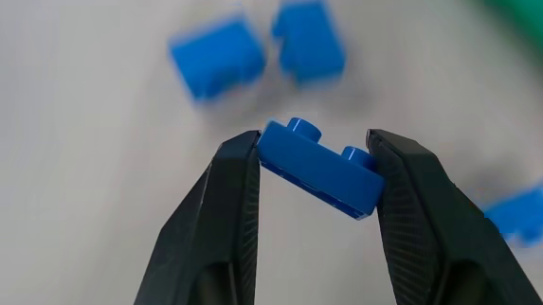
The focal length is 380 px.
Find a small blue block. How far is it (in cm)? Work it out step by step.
Position in the image: (318, 167)
Edge pixels: (263, 130), (379, 196)
Size in the image = √((379 − 263)² + (196 − 130)²) = 133 px
Real size ≈ 3.1 cm
Distance from the camera = focal length × real size ÷ size in the image = 380 × 3.1 ÷ 133 = 8.9 cm
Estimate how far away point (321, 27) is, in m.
0.16
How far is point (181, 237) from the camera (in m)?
0.06
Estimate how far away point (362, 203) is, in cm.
8.4
